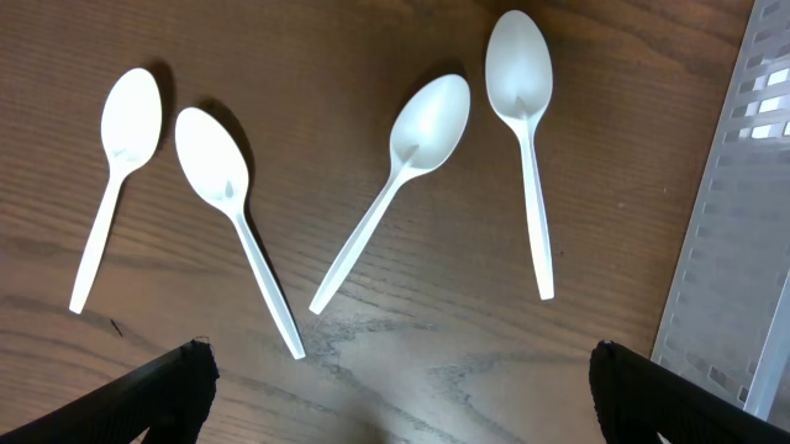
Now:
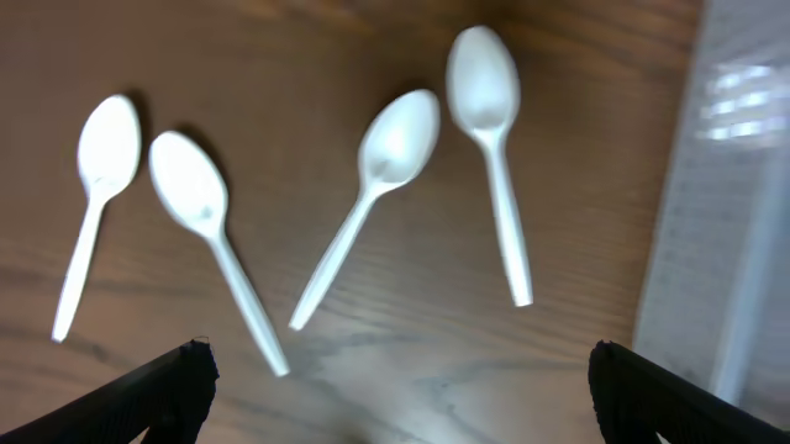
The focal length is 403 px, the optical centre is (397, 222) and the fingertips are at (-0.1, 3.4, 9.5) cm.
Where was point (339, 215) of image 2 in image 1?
[364, 199]
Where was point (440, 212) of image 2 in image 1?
[466, 200]
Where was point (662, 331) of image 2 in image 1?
[690, 331]
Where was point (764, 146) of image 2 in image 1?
out of view
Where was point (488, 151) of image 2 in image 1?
[520, 139]
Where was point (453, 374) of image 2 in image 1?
[471, 364]
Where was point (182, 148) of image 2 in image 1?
[204, 124]
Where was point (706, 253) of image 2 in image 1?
[742, 254]
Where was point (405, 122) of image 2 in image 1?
[436, 107]
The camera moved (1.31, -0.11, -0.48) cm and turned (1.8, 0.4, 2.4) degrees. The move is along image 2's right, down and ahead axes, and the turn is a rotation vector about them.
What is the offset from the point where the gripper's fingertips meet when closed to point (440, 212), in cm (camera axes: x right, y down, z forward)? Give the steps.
Match in image 1: (466, 200)
Lens distortion: small
With the camera's turn undone = (466, 200) rotated by (-1.8, -0.4, -2.4) degrees = (462, 210)
Parallax in x = 462 - 440 = 22 px
Pixels from centre = 462 - 397 = 65 px
Depth = (focal length · move right - pixels from centre · move ahead) / parallax = (403 · 1.31 - 65 · (-0.48)) / 22 = (527.93 - (-31.2)) / 22 = 559.13 / 22 = 25.4 cm
Right of the camera = (x - centre x) · depth / focal length = (440 - 397) · 25.4 / 403 = 2.7 cm
Down from the camera = (y - centre y) · depth / focal length = (212 - 222) · 25.4 / 403 = -0.6 cm
From the fingertips = (right, down, depth) - fingertips = (2.7, -0.6, 25.4) - (-0.1, 3.4, 9.5) = (2.8, -4.0, 15.9) cm
Is that point where the fingertips would close? no
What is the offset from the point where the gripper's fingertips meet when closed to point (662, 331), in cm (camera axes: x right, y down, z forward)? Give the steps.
Match in image 1: (690, 331)
Lens distortion: small
With the camera's turn undone = (690, 331) rotated by (-1.8, -0.4, -2.4) degrees = (693, 332)
Parallax in x = 693 - 662 = 31 px
Pixels from centre = 693 - 397 = 296 px
Depth = (focal length · move right - pixels from centre · move ahead) / parallax = (403 · 1.31 - 296 · (-0.48)) / 31 = (527.93 - (-142.08)) / 31 = 670.01 / 31 = 21.6 cm
Right of the camera ≈ 14.4 cm
Down from the camera ≈ 5.9 cm
From the fingertips = (right, down, depth) - fingertips = (14.4, 5.9, 21.6) - (-0.1, 3.4, 9.5) = (14.5, 2.5, 12.1) cm
Is that point where the fingertips would close? no
